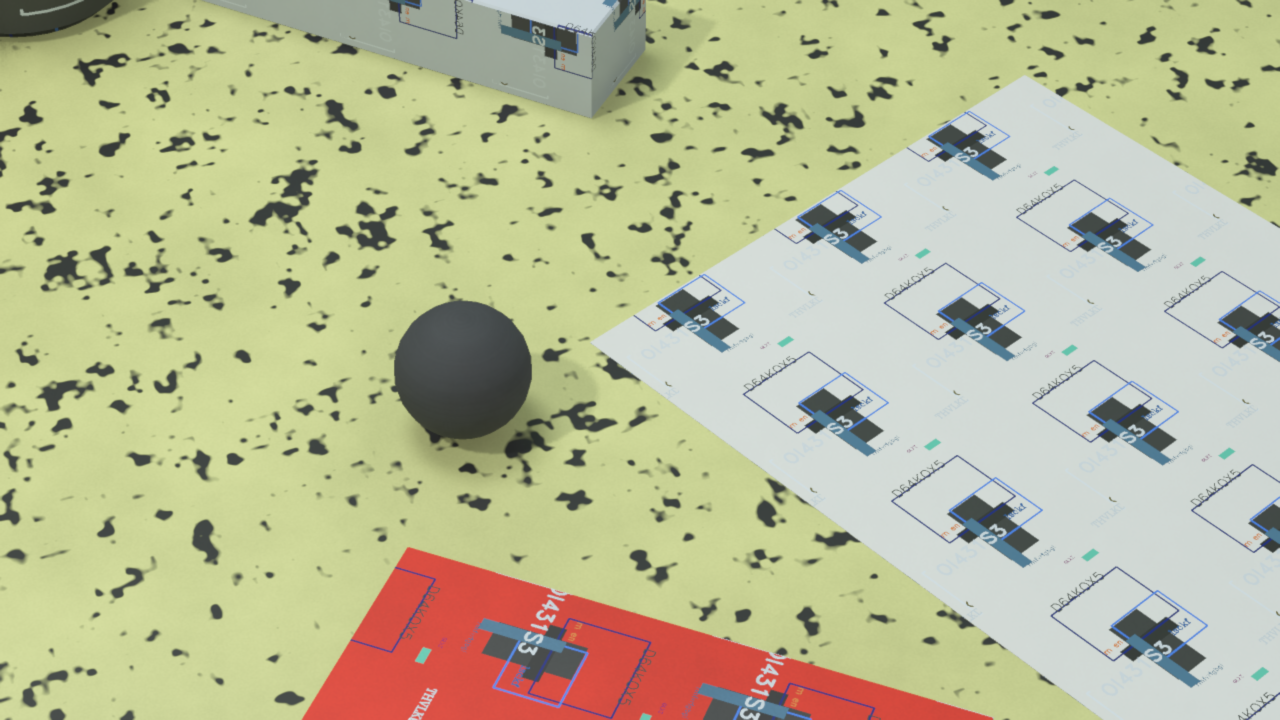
Estimate the camera's range to point (290, 660).
Around 90.9 centimeters.
Could you estimate how far point (10, 206) is from the camera?
Around 105.9 centimeters.
Is the ball at pixel (463, 369) at less than 200 centimeters from the camera? Write 1 for yes and 0 for no.
1
depth from camera for point (429, 364)
Around 95.0 centimeters.
Quick one: depth of point (763, 27)?
Around 113.8 centimeters.
i need the depth for point (954, 335)
Around 101.5 centimeters.
Farther one, point (949, 219) or point (894, 641)?
Point (949, 219).
